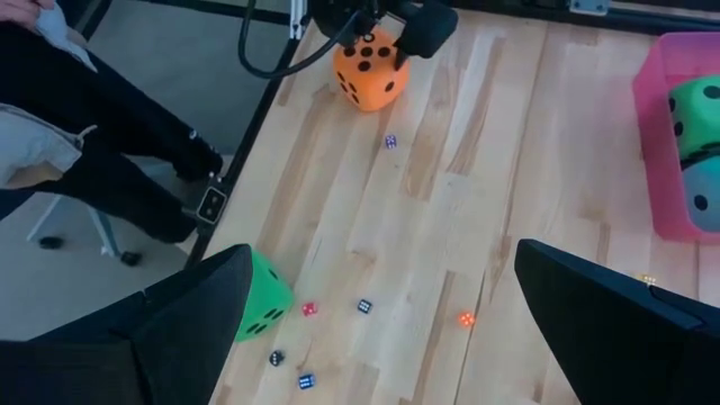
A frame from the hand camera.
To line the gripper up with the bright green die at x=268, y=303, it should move 11.2 cm left and 20.1 cm down.
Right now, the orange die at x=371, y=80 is 40.7 cm from the gripper tips.
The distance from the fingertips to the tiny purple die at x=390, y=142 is 42.3 cm.
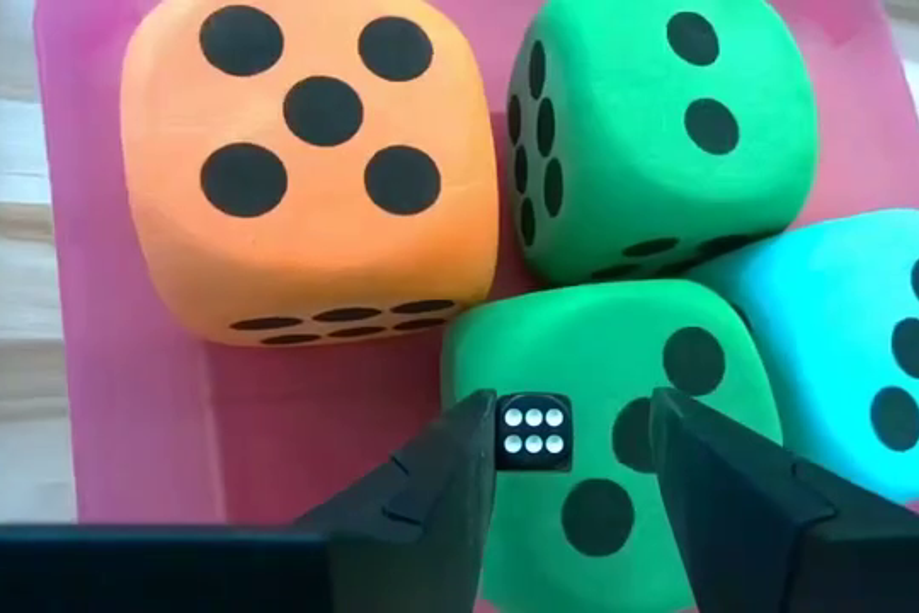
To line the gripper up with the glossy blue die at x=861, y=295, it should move 8.2 cm right and 0.8 cm up.
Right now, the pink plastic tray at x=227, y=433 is 13.1 cm from the gripper tips.
